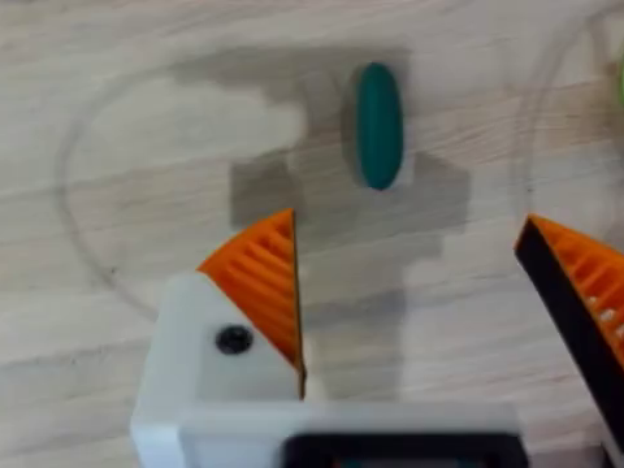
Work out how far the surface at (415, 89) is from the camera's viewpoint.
It's 0.375 m away.
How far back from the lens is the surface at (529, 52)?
Looks like 0.377 m.
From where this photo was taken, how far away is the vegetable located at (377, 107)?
Roughly 0.346 m from the viewpoint.
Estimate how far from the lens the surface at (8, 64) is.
About 0.356 m from the camera.
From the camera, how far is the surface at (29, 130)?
Roughly 0.362 m.
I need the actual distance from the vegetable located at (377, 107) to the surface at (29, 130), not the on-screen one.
I get 0.268 m.
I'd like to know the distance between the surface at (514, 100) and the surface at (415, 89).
Roughly 0.079 m.
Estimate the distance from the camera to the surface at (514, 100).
Roughly 0.381 m.
